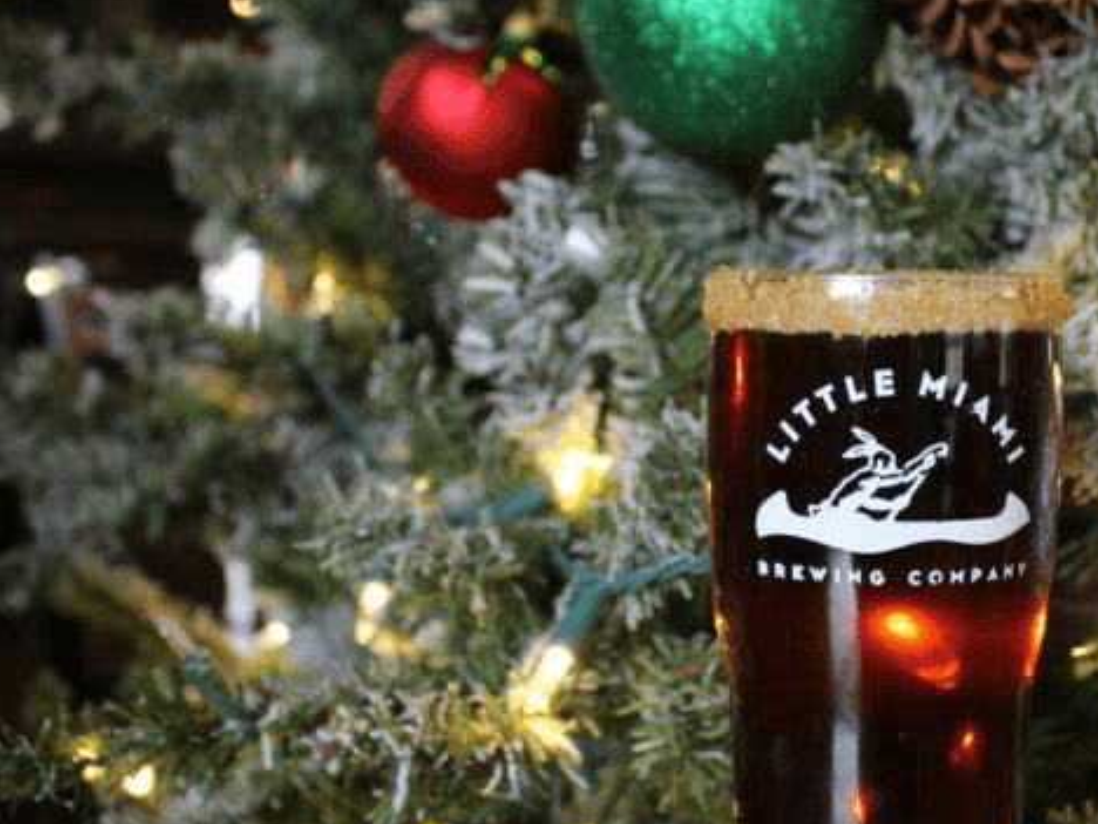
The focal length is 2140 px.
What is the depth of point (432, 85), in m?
0.630
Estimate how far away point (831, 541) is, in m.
0.386
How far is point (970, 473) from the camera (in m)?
0.387
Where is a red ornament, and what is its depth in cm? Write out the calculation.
Pixel: (470, 127)
Opposite edges: (376, 109), (573, 151)
Size in the image = √((573 - 376)² + (151 - 109)²) = 201 px
Physical size ≈ 6.0 cm
Depth = focal length · physical size / size in the image = 2140 · 6.0 / 201 = 63.9 cm
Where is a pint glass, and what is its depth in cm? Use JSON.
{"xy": [880, 642], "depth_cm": 39.1}
